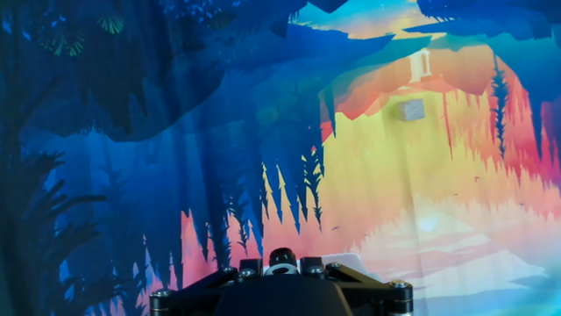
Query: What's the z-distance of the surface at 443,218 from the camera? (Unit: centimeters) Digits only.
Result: 49.0
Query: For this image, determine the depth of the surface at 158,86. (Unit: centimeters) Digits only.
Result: 46.2
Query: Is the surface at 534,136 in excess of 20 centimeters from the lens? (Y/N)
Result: Y.
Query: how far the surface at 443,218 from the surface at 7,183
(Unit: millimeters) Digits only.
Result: 530
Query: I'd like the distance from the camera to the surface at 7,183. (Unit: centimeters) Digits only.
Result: 47.3
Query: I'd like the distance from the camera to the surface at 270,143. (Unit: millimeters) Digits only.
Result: 476
